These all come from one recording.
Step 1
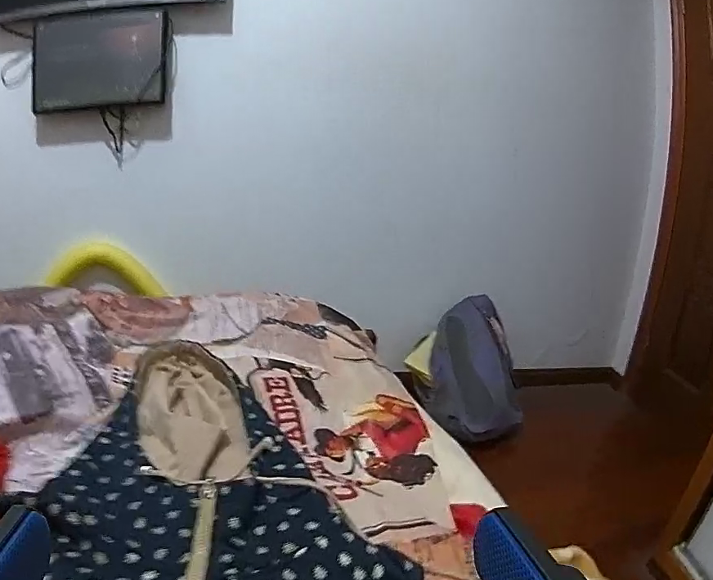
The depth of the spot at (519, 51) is 1.57 m.
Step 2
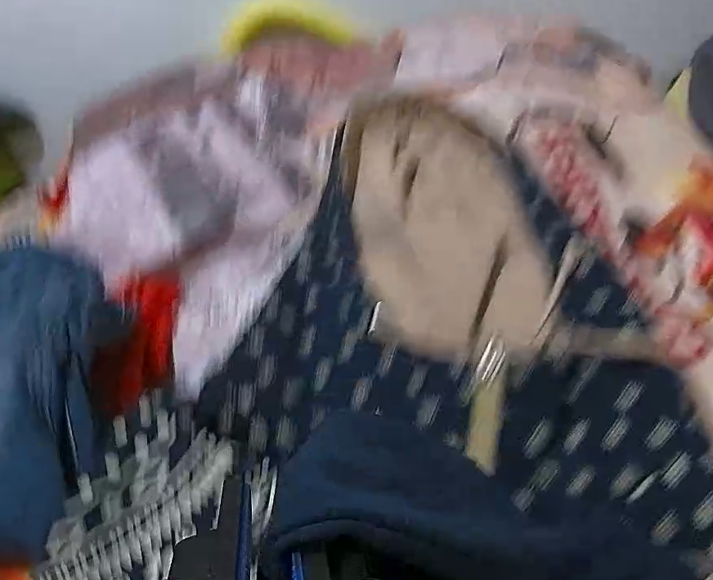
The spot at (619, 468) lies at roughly 0.21 m from the camera.
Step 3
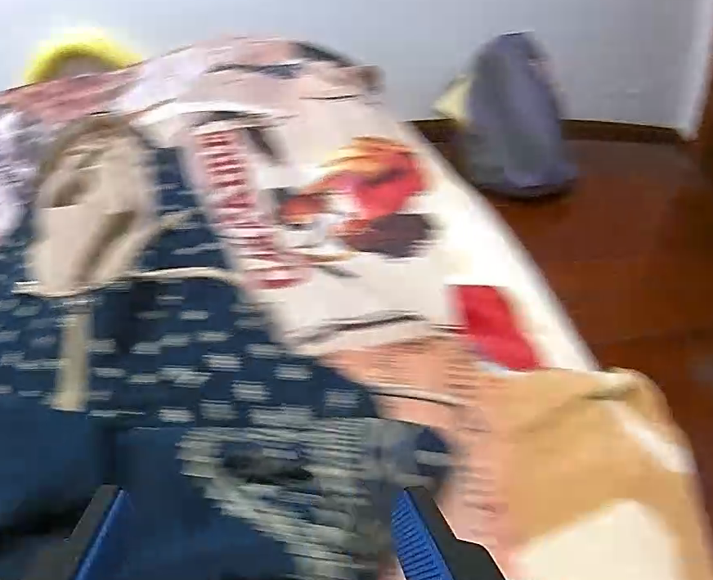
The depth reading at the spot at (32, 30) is 1.04 m.
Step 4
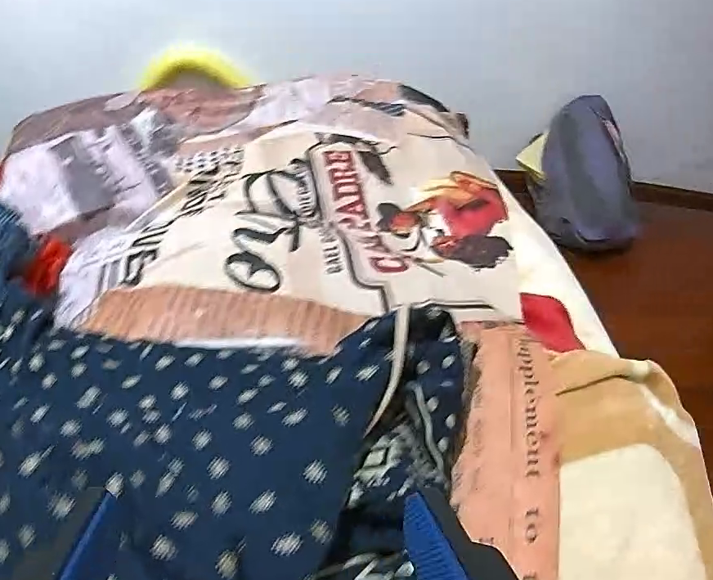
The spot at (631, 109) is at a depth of 1.49 m.
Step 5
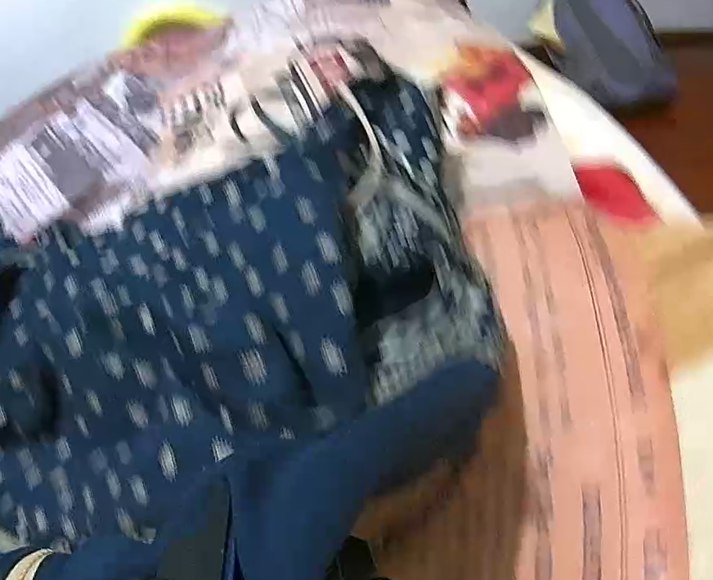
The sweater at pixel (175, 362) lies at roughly 0.26 m from the camera.
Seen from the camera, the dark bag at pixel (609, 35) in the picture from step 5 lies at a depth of 1.11 m.
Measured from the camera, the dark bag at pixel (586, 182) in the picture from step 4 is 1.36 m away.
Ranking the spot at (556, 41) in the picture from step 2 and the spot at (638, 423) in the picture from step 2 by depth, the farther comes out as the spot at (556, 41) in the picture from step 2.
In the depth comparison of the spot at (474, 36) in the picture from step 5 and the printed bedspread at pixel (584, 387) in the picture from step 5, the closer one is the printed bedspread at pixel (584, 387) in the picture from step 5.
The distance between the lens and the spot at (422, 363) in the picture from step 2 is 0.26 m.
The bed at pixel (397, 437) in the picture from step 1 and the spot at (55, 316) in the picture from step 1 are 0.55 m apart.
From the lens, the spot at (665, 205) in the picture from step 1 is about 1.80 m away.
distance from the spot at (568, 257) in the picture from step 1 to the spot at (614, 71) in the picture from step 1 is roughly 0.79 m
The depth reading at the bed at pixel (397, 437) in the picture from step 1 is 0.64 m.
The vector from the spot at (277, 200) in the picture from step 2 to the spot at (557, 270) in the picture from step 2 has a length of 0.29 m.
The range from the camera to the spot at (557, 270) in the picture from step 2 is 0.28 m.
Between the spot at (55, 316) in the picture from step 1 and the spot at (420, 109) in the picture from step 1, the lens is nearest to the spot at (55, 316) in the picture from step 1.
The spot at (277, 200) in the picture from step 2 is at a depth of 0.48 m.
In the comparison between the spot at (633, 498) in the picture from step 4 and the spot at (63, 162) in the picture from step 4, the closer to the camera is the spot at (633, 498) in the picture from step 4.
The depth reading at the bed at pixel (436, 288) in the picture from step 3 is 0.42 m.
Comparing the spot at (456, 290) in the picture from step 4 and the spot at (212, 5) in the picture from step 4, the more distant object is the spot at (212, 5) in the picture from step 4.
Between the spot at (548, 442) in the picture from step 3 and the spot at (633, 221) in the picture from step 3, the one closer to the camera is the spot at (548, 442) in the picture from step 3.
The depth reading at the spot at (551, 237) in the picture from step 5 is 0.30 m.
